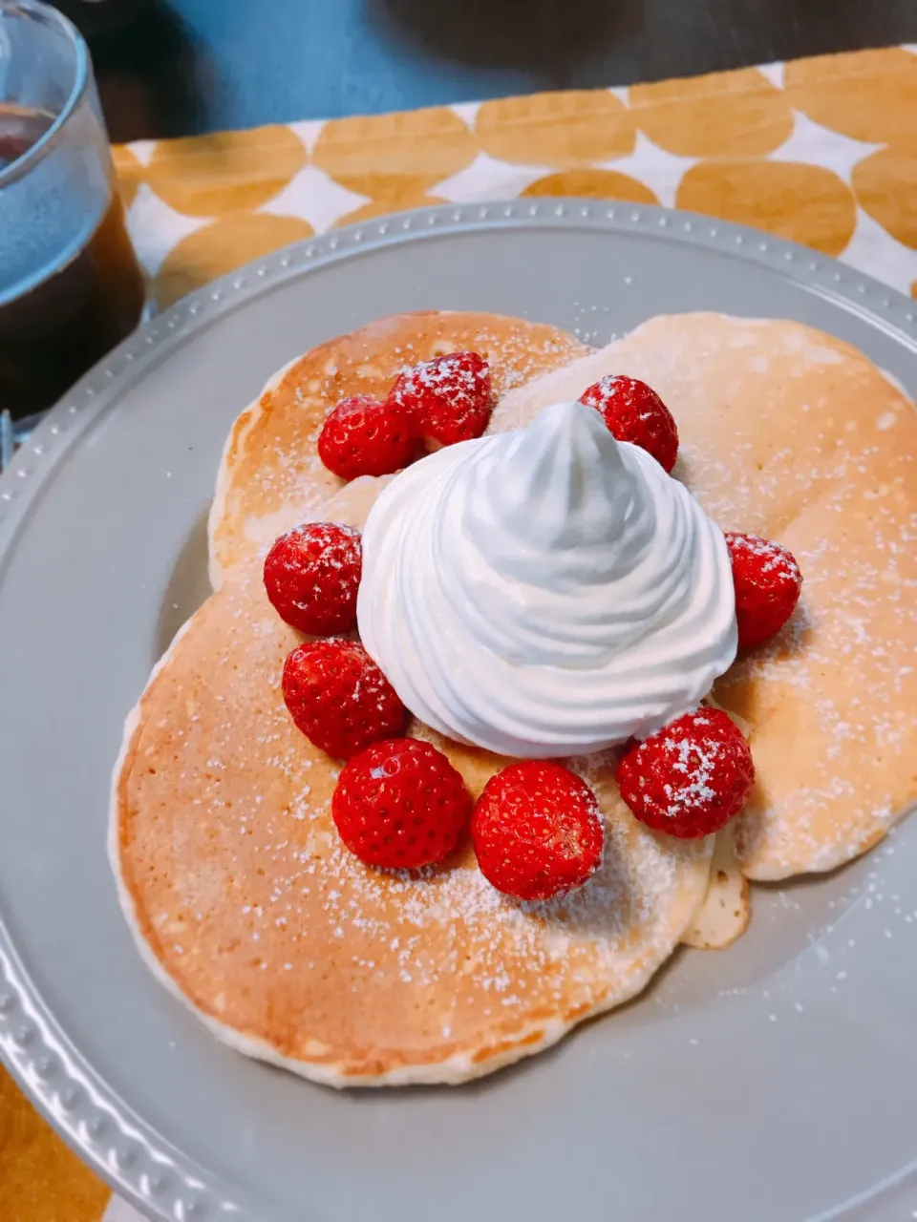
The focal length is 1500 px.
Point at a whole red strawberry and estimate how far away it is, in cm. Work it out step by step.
Pixel: (537, 832)
Endpoints: (528, 760), (545, 898)
Size in pixels = sqrt((545 - 528)^2 + (898 - 760)^2) = 139 px
True size ≈ 2.5 cm
Depth = focal length * true size / size in pixels = 1500 * 2.5 / 139 = 27.0 cm
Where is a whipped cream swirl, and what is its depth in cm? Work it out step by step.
Pixel: (544, 590)
Endpoints: (365, 565), (735, 620)
Size in pixels = sqrt((735 - 365)^2 + (620 - 565)^2) = 374 px
True size ≈ 7.1 cm
Depth = focal length * true size / size in pixels = 1500 * 7.1 / 374 = 28.5 cm
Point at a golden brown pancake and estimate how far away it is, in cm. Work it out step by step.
Pixel: (341, 916)
Endpoints: (121, 759), (606, 1008)
Size in pixels = sqrt((606 - 121)^2 + (1008 - 759)^2) = 545 px
True size ≈ 10.3 cm
Depth = focal length * true size / size in pixels = 1500 * 10.3 / 545 = 28.3 cm
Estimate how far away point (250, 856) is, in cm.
29.0
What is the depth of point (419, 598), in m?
0.288
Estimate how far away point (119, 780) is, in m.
0.301
